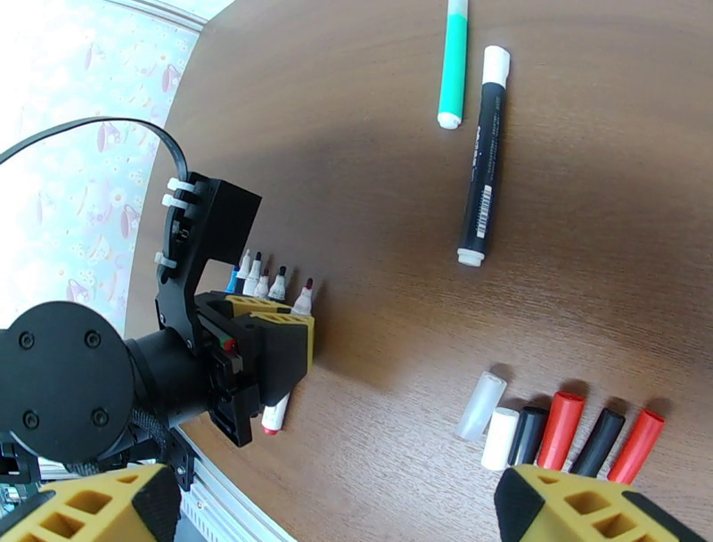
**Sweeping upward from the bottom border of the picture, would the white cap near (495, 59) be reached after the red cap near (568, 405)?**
yes

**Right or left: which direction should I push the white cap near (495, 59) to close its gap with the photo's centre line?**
left

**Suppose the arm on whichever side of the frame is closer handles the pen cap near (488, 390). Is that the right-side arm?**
yes

